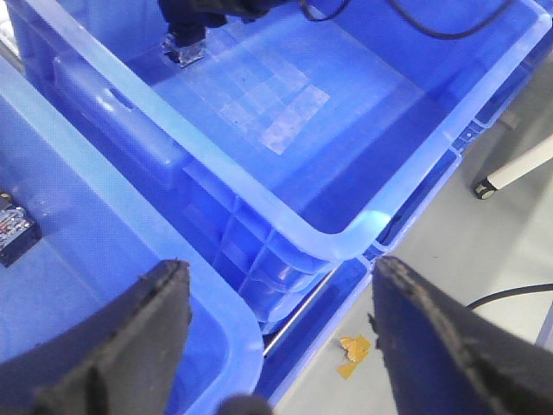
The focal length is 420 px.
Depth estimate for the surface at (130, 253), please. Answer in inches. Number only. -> 9.2
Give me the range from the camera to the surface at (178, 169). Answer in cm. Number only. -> 26.0
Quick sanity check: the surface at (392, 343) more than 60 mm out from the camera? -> Yes.
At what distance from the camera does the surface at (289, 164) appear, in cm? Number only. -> 47.5
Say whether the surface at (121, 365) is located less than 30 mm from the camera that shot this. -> No.
